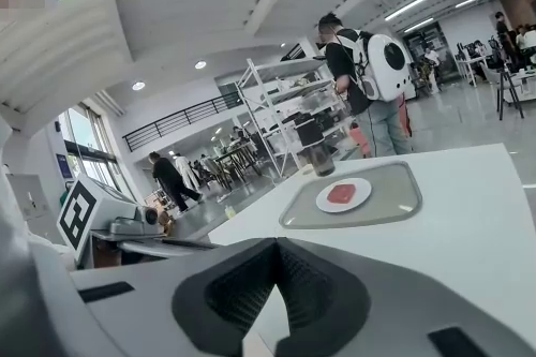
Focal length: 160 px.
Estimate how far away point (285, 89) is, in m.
2.114
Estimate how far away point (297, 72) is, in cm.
278.8
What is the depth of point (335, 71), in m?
1.063
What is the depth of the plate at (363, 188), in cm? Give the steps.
Actual size ≈ 15.7 cm
Opposite edges: (316, 204), (371, 186)
Apparent size = √((371 - 316)² + (204 - 186)²) = 58 px
Distance from the camera = focal length × actual size / apparent size = 160 × 15.7 / 58 = 43.3 cm
